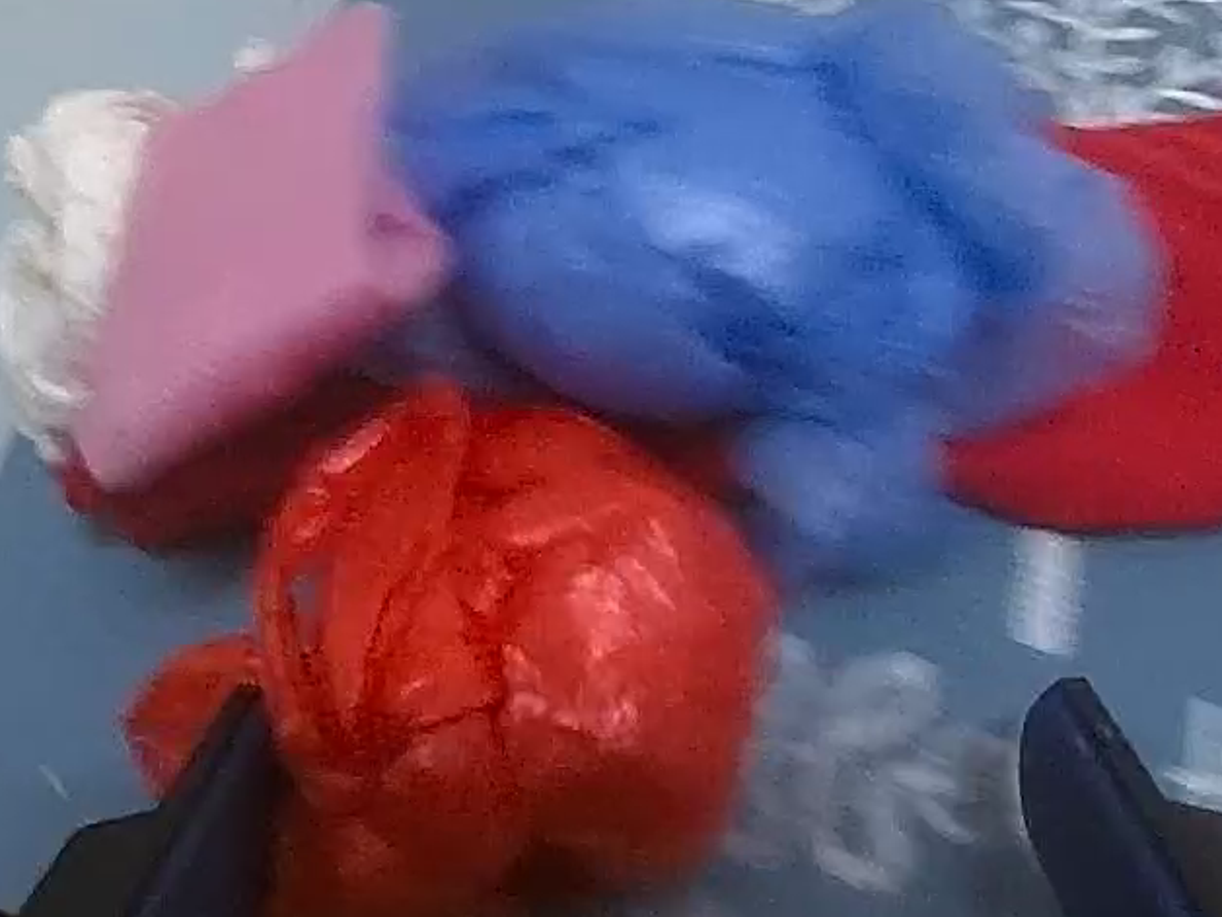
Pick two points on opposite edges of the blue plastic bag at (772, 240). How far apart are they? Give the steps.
Real size ≈ 8.6 cm
Opposite edges: (445, 60), (1056, 398)
Size in pixels = √((1056 − 445)² + (398 − 60)²) = 698 px
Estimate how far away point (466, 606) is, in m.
0.106
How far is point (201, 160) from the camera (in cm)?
14.8
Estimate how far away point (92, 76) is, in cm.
26.9
